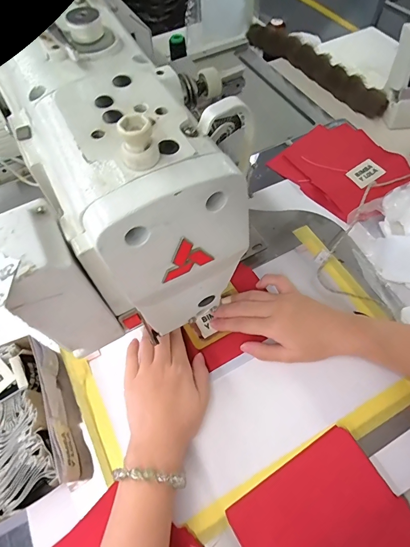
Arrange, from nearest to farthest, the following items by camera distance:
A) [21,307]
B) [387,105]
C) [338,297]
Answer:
[21,307] → [338,297] → [387,105]

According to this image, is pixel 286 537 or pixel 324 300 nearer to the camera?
pixel 286 537

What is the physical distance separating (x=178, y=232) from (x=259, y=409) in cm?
25.1

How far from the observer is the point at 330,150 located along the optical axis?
55.3 cm

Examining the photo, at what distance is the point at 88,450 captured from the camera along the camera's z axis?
1.152ft

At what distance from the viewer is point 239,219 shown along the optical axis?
0.716 feet

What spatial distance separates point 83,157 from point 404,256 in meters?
0.405

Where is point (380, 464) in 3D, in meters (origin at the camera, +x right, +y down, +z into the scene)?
(0.176, 0.191, 0.338)

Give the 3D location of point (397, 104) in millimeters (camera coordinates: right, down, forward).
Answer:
(324, -284, 568)

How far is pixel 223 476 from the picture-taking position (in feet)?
1.094

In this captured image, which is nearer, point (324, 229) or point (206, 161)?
point (206, 161)

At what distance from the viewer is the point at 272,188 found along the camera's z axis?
511 millimetres

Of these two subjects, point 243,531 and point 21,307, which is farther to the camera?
point 243,531

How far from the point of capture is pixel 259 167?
0.537 metres

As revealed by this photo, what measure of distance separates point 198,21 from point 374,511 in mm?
1003

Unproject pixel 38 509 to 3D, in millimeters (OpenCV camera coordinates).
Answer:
(-161, 228, 325)

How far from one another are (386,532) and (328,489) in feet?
0.182

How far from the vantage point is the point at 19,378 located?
1.135 feet

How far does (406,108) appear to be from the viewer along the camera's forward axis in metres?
0.571

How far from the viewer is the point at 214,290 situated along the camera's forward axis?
12.06 inches

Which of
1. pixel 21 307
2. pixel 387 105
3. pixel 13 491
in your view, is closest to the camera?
pixel 21 307

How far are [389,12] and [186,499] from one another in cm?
257.8

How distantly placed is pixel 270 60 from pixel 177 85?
62.1 centimetres
